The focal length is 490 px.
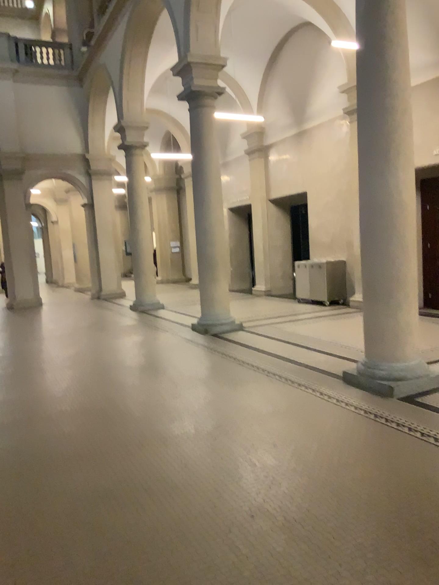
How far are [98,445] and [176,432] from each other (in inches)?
24.8

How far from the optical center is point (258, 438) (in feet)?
12.6

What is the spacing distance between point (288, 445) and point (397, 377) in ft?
5.41

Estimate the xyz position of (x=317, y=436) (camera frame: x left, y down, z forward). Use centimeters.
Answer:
(-78, 118, 381)

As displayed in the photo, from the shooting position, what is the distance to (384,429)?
387cm

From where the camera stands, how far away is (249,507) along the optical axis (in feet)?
9.39

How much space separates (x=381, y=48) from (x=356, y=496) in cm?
396

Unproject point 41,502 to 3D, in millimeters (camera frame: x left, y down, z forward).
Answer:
(1116, 1365, 3061)

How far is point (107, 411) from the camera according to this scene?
4609 mm

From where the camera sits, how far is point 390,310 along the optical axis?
4.84 metres

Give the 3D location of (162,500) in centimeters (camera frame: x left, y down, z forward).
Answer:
(35, 132, 299)

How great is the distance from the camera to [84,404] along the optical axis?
15.8ft

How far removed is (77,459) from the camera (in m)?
3.65

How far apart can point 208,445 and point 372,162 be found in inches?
120

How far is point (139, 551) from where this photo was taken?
8.27 feet

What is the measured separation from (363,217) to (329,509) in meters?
2.95

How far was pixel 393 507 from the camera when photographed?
278cm
